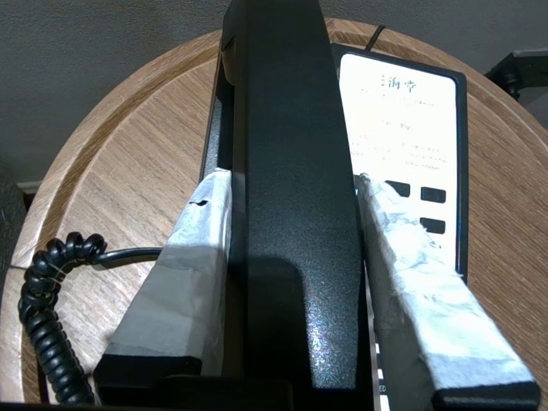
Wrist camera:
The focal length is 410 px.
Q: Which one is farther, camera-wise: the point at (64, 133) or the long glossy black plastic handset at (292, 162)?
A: The point at (64, 133) is further.
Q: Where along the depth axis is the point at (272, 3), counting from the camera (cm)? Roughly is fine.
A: About 13 centimeters from the camera.
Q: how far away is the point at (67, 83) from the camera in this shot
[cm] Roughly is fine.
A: About 45 centimeters from the camera.
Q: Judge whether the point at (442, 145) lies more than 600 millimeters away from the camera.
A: No
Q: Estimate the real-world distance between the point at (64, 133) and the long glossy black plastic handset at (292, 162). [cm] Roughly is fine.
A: Just about 54 centimeters.
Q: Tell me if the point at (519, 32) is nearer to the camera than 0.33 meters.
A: No
